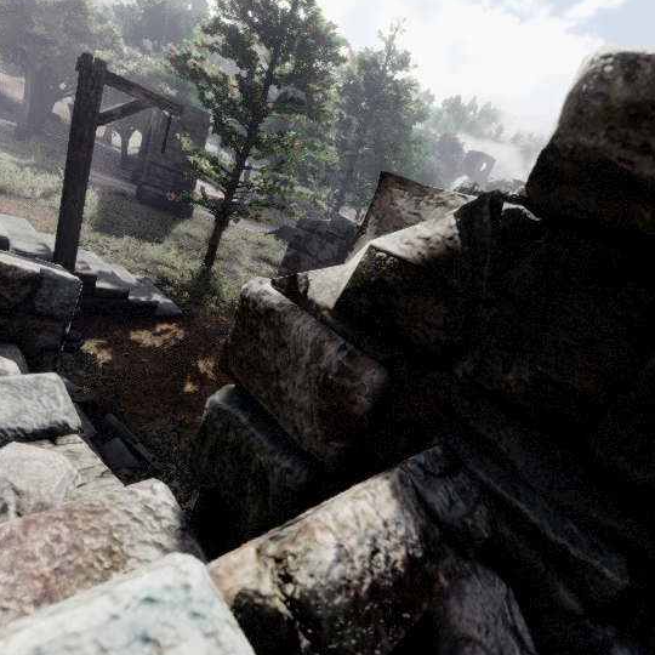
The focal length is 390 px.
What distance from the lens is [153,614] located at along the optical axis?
0.39 m

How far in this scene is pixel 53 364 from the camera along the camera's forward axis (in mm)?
3881

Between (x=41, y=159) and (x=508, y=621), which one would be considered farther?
(x=41, y=159)

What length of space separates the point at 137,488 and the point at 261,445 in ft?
1.89

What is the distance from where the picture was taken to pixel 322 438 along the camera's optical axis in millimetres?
1257

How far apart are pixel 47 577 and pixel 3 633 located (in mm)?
1067

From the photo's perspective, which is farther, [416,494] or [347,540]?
[416,494]

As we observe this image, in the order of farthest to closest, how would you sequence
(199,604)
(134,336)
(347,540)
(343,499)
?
(134,336) > (343,499) > (347,540) > (199,604)

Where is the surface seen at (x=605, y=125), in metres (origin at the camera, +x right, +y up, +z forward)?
(0.51, 0.37, 0.72)

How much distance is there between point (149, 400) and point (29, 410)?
4.93 m

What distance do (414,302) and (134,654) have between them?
920 millimetres

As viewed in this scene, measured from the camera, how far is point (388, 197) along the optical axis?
1517 mm

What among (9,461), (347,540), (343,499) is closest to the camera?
(347,540)

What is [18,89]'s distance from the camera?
42.6 metres

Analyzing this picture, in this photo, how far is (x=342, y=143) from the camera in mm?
20867

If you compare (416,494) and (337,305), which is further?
(337,305)

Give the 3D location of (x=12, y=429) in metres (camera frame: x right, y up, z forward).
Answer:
(-1.77, -0.58, 2.16)

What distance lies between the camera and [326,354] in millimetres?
1239

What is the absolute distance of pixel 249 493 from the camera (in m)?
1.45

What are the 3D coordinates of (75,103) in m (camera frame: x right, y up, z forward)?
(-3.85, 3.41, 5.99)

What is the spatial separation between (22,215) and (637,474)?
50.3 feet

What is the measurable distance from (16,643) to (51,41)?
1269 inches

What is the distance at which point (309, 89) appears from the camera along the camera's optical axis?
1224cm
